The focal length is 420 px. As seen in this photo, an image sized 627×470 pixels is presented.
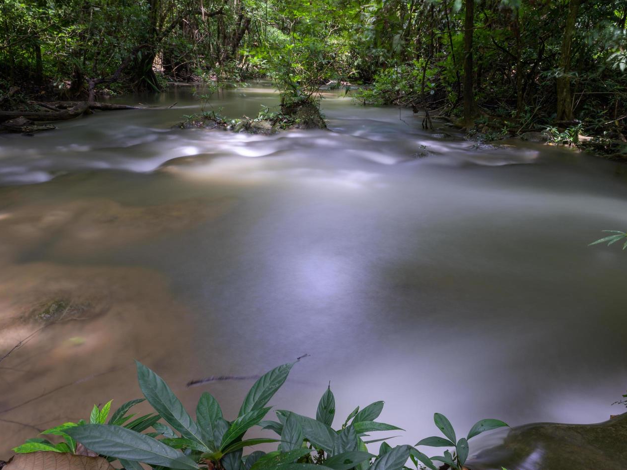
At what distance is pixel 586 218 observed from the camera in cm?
421

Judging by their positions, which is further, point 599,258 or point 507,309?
point 599,258

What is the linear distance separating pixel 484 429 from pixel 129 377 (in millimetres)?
1598

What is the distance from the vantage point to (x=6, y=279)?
9.43ft

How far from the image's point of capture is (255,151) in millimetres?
6869

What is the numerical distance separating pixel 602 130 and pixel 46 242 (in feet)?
25.5

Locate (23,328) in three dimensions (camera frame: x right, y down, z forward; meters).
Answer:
(-1.58, 0.51, 2.35)

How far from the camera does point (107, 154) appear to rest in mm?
6320

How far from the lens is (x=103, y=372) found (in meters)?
2.06

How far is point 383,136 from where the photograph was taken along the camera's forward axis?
8123 millimetres

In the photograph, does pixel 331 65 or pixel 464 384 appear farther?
pixel 331 65

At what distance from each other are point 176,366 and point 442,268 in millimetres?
2012

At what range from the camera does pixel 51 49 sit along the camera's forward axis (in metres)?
8.59

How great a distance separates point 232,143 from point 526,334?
593 cm

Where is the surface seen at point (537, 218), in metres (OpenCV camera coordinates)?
(2.28, -0.17, 4.19)

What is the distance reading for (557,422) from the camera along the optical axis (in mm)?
1710

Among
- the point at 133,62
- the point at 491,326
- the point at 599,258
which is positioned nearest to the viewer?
the point at 491,326

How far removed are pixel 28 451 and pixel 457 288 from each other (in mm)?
2550

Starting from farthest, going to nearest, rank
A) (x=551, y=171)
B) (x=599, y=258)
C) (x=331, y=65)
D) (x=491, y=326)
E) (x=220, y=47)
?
(x=220, y=47) > (x=331, y=65) > (x=551, y=171) > (x=599, y=258) > (x=491, y=326)

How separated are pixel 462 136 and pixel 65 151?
670cm

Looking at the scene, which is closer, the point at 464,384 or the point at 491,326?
the point at 464,384

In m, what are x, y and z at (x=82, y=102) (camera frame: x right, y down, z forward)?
(-4.91, -2.81, 9.10)

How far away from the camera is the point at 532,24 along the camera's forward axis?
7428 millimetres
